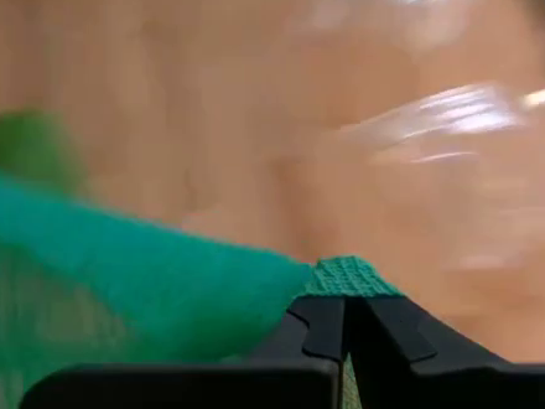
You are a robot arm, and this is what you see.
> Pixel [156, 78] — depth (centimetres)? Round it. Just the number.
35
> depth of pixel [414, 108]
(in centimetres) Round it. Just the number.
38
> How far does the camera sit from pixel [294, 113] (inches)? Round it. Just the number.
14
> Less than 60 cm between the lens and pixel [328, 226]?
Yes
